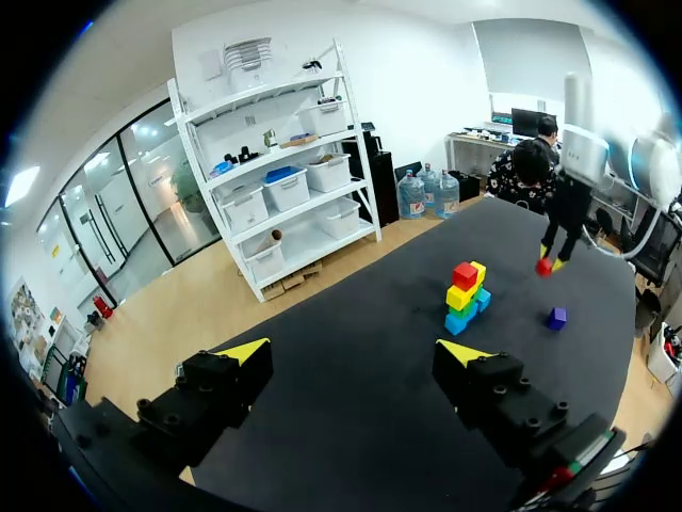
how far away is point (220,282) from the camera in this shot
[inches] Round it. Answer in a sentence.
Point (220,282) lies at roughly 76in from the camera.

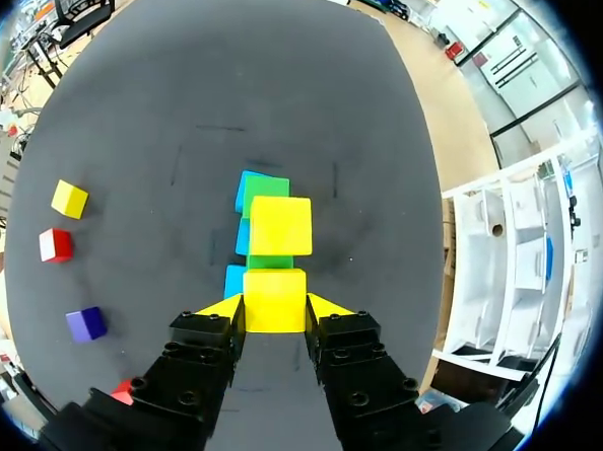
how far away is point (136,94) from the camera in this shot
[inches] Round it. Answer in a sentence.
Point (136,94) lies at roughly 7in from the camera.

